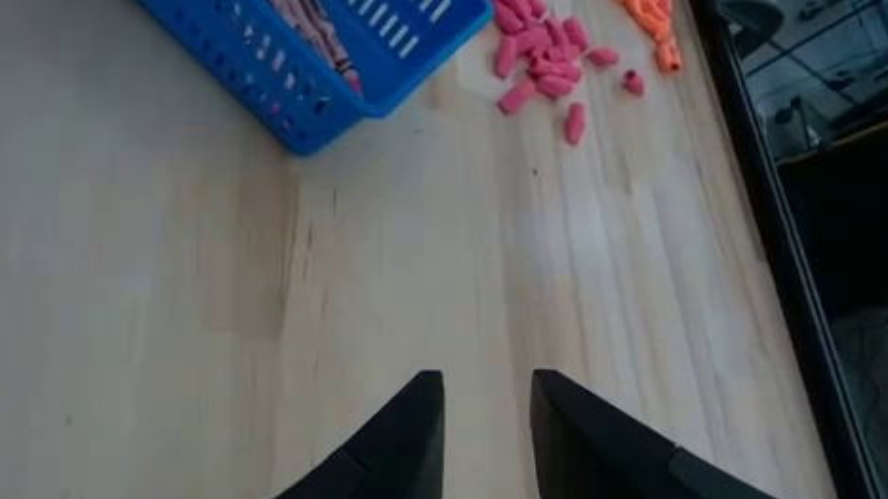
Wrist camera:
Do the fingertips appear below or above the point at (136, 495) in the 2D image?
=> above
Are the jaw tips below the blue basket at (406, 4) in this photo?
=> yes
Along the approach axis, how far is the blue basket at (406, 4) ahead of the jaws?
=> 226 mm
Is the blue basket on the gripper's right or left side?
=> left
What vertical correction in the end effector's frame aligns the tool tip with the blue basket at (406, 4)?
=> 77 mm up
